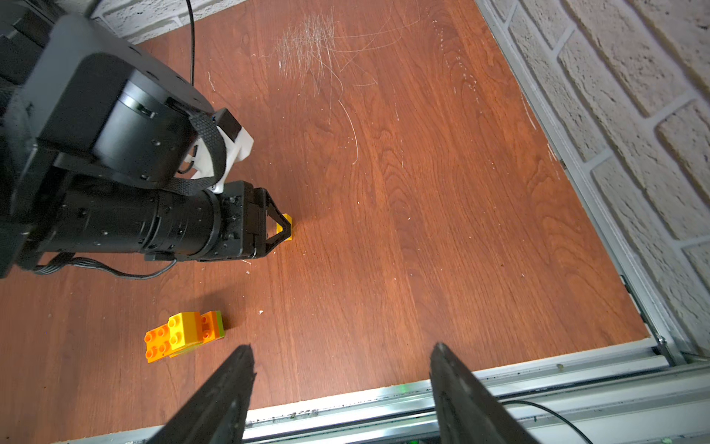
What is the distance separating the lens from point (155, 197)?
177 mm

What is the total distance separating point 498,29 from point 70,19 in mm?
499

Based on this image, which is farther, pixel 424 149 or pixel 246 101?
pixel 246 101

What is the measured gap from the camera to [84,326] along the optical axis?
372 millimetres

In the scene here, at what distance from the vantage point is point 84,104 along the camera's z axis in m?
0.121

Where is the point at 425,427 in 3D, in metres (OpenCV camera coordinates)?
(0.085, 0.201, 0.256)

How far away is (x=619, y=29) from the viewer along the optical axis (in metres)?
0.245

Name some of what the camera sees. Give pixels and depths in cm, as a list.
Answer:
- half-built carrot (184,336): 27.5 cm

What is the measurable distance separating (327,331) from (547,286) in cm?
26.7

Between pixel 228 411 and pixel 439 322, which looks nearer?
pixel 228 411

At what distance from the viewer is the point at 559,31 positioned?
303mm

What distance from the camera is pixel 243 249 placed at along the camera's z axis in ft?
0.730

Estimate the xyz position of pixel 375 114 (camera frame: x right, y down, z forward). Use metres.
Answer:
(0.051, -0.152, 0.392)

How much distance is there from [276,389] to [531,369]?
295 mm

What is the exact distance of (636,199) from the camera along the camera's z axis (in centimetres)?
26.7

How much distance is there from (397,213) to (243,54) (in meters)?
0.414

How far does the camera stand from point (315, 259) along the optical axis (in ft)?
1.123

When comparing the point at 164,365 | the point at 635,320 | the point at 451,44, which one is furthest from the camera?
the point at 451,44
